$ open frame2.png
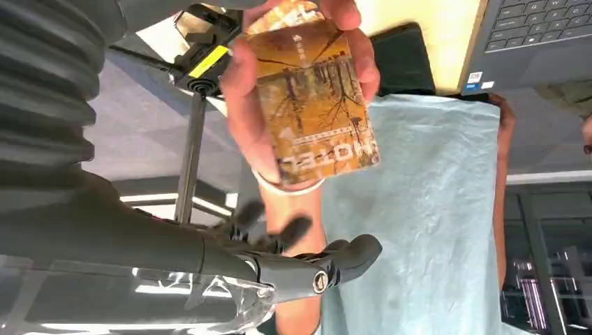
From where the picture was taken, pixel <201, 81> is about 40.2cm away.
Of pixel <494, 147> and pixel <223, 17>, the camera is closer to pixel <223, 17>.
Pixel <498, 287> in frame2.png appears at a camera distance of 41.0cm.
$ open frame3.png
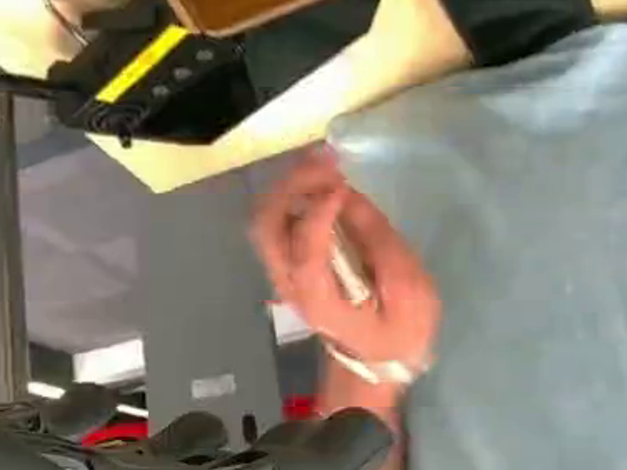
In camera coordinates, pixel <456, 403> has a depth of 52.9cm.
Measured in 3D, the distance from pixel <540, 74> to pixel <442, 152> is 8.8cm.
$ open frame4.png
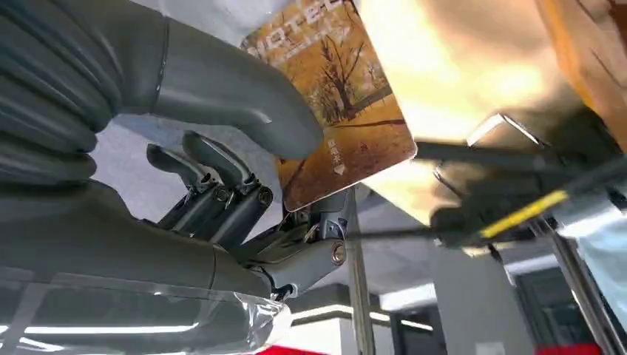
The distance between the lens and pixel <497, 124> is 26.0cm.
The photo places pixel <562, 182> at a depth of 23.0cm.
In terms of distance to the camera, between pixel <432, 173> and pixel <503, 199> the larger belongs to pixel <432, 173>.
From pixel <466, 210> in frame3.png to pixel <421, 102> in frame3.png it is 9.7cm.
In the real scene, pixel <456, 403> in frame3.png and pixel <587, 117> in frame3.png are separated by 22.9cm, point to point.
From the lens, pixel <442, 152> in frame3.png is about 58.0cm away.
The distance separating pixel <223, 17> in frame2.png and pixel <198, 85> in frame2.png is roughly 10.7cm.
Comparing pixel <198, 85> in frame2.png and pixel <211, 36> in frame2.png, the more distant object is pixel <198, 85> in frame2.png.
